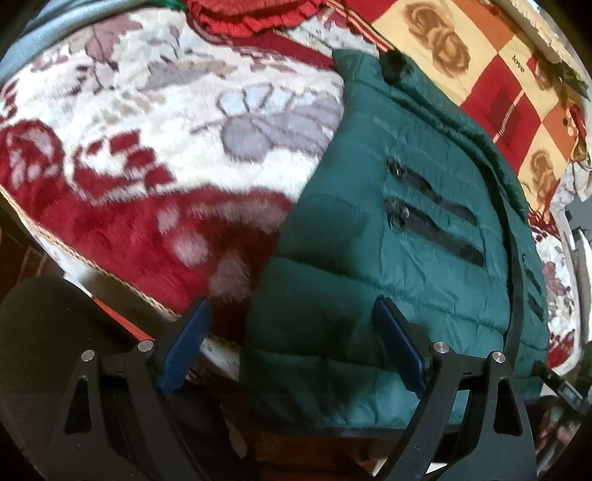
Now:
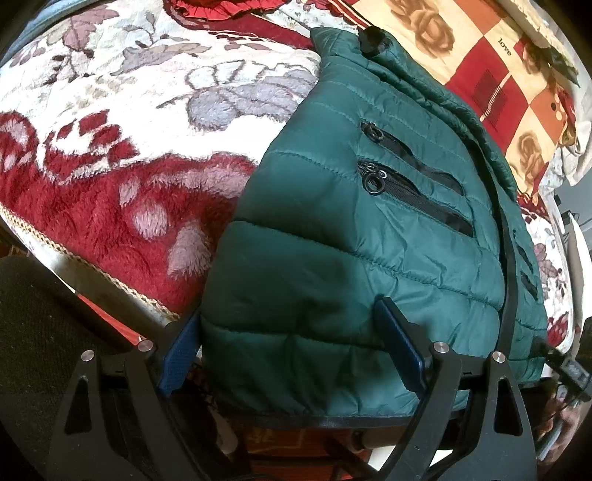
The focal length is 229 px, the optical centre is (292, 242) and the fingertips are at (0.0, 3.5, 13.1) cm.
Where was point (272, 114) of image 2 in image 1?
[305, 149]
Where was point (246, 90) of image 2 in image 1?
[277, 120]
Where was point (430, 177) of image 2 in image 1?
[446, 210]
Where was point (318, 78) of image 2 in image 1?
[344, 106]
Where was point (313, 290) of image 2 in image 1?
[343, 318]
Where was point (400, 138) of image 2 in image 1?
[421, 172]
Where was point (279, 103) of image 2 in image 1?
[311, 137]
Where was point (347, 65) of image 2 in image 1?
[372, 95]
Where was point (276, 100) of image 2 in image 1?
[308, 133]
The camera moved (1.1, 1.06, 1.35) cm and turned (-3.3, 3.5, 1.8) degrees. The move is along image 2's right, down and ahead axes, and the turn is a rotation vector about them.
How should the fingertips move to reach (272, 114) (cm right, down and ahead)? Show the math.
In image 1: (305, 149)
Lens distortion: too large to triangulate
Estimated depth ≈ 13.9 cm
Right of the camera ≈ -1.4 cm
Down from the camera ≈ -8.8 cm
From the fingertips = (right, down, depth) − fingertips = (-1.4, -8.8, 13.9) − (0.0, 3.5, 13.1) = (-1.4, -12.3, 0.8) cm
Between the fingers? no
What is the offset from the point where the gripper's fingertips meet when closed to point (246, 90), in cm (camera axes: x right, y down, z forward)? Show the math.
In image 1: (277, 120)
Lens distortion: too large to triangulate
Estimated depth ≈ 15.0 cm
Right of the camera ≈ -3.7 cm
Down from the camera ≈ -12.1 cm
From the fingertips = (right, down, depth) − fingertips = (-3.7, -12.1, 15.0) − (0.0, 3.5, 13.1) = (-3.7, -15.6, 1.9) cm
Between the fingers? no
